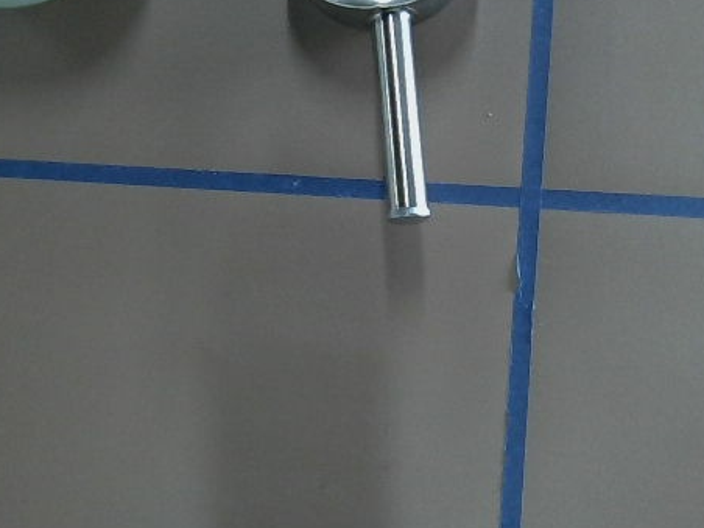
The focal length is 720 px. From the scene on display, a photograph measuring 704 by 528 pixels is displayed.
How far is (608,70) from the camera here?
351 millimetres

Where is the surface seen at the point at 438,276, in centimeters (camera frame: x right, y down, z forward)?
(4.3, 0.6, 35.9)

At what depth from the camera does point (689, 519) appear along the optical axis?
345mm

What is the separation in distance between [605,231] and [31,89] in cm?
30.6

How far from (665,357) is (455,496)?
0.122 metres

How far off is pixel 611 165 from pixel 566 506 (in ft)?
0.547

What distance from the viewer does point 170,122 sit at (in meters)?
0.374

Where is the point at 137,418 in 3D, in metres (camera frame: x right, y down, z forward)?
(-0.110, 0.079, 0.374)

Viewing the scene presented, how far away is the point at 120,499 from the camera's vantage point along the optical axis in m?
0.374

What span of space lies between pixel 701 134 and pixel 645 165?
30mm

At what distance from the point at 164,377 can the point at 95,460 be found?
0.056 m

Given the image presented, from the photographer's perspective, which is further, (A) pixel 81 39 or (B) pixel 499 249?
(A) pixel 81 39

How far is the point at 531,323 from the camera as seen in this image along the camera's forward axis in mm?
354

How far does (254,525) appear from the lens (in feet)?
1.203

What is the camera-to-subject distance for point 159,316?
0.373 meters

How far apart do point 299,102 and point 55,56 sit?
13.5 cm

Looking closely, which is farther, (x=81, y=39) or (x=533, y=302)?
(x=81, y=39)

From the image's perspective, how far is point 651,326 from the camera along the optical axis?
34.8 cm

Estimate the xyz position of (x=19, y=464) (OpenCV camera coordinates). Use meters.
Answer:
(-0.173, 0.104, 0.380)

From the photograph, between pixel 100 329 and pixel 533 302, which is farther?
pixel 100 329

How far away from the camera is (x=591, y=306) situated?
1.151ft
